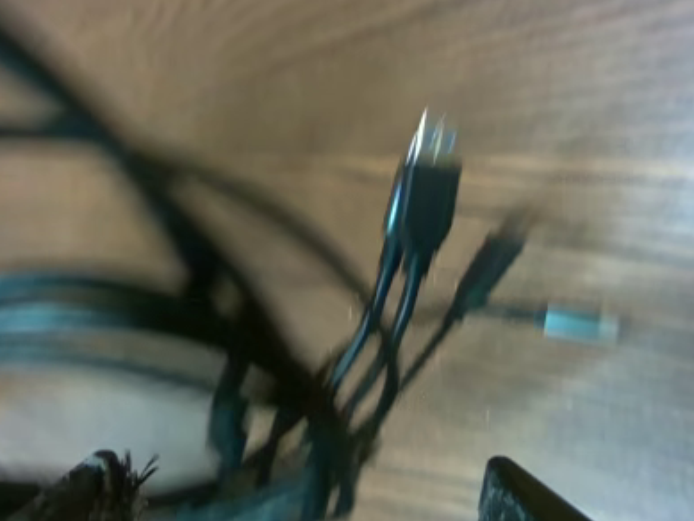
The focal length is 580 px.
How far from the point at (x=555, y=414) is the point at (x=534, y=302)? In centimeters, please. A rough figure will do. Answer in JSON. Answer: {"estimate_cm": 6}
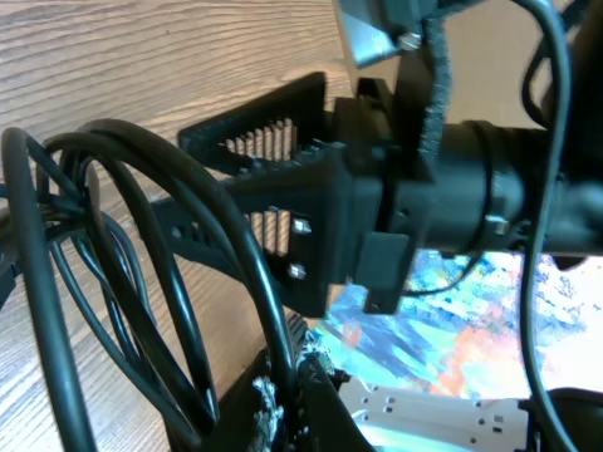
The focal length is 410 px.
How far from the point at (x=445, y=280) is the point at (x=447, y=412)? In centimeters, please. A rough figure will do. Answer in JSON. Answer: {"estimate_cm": 66}
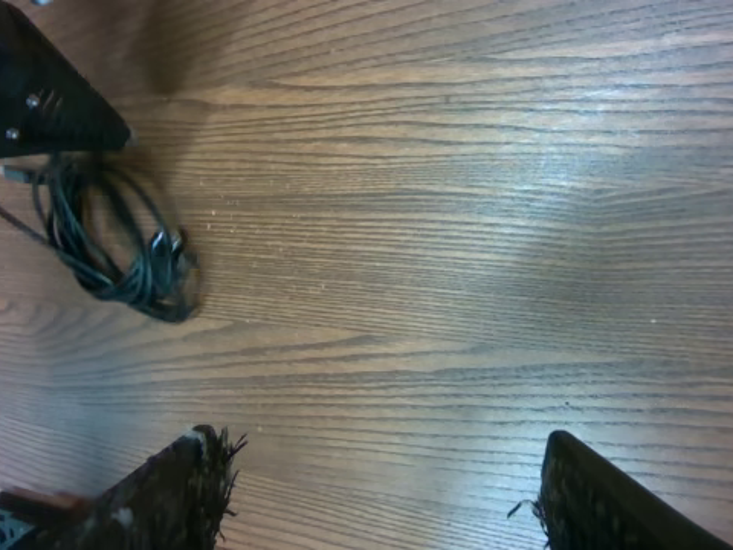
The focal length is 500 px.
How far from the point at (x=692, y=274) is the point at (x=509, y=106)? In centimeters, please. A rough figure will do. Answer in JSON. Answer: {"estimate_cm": 13}
